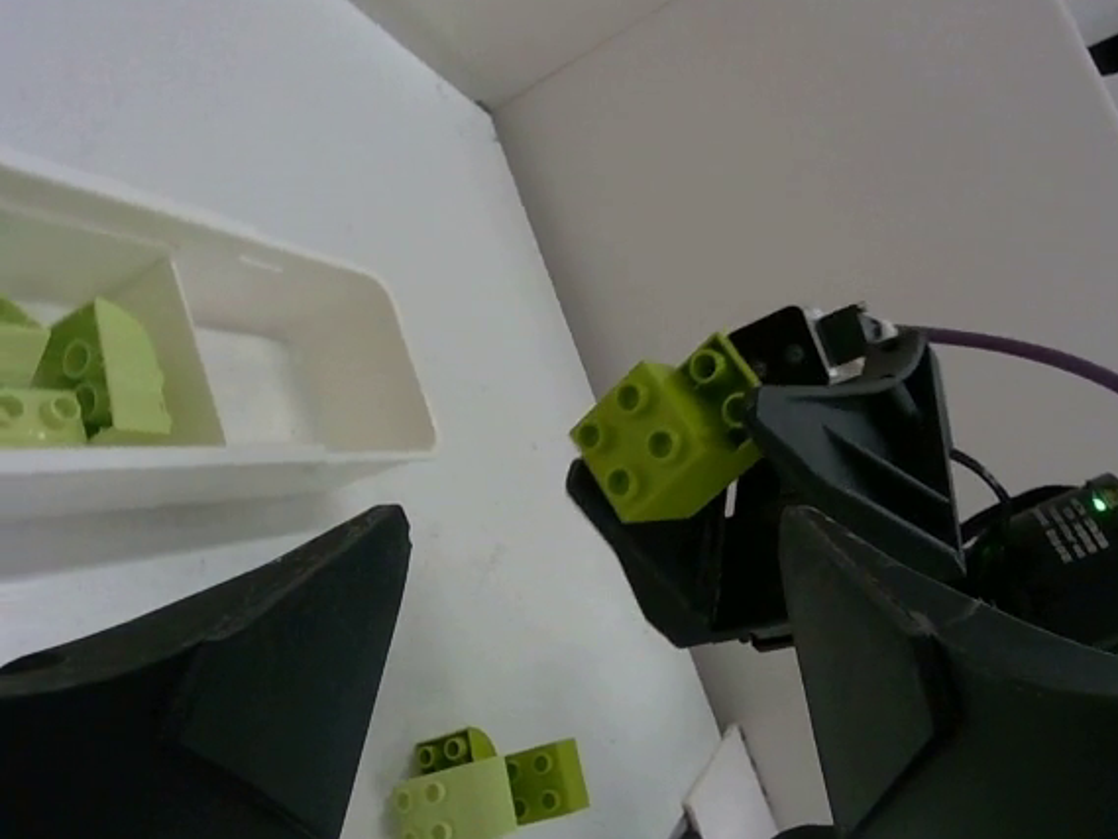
(1) Which horizontal direction does the yellow-green lego near 661,445 take toward the white tray near 295,395 in this image, right or left?
a) left
b) right
Solution: a) left
(2) i need to know: does the yellow-green lego near 661,445 go farther from the camera or closer to the camera when it's moved to the white tray near 295,395?
a) closer
b) farther
Solution: b) farther
(3) Based on the image, is the yellow-green lego near 661,445 less than 0.89in across?
a) Yes
b) No
Solution: b) No
